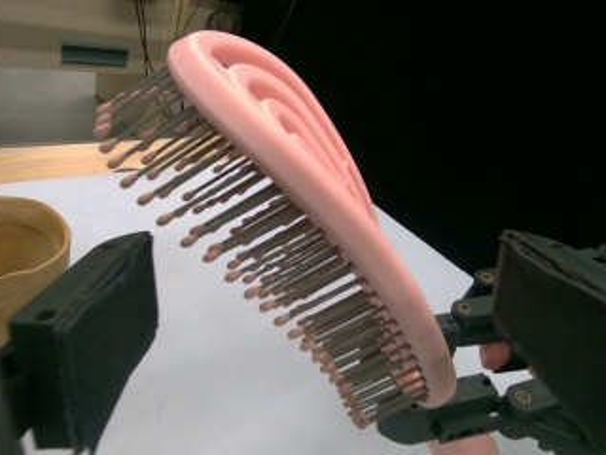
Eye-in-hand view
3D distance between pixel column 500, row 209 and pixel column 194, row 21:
1206 millimetres
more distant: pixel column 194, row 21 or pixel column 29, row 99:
pixel column 29, row 99
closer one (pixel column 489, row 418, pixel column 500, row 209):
pixel column 489, row 418
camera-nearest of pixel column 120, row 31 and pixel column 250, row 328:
pixel column 250, row 328
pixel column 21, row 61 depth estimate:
1189 millimetres
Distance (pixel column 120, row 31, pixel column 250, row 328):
1368 millimetres
